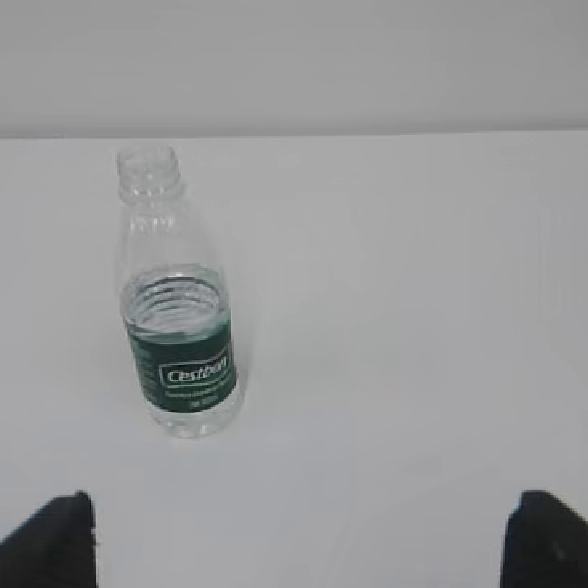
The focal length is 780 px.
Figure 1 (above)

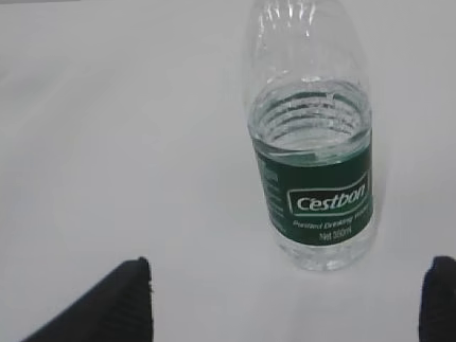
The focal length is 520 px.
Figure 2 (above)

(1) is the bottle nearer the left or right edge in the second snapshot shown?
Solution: right
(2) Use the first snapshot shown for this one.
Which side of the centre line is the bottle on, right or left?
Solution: left
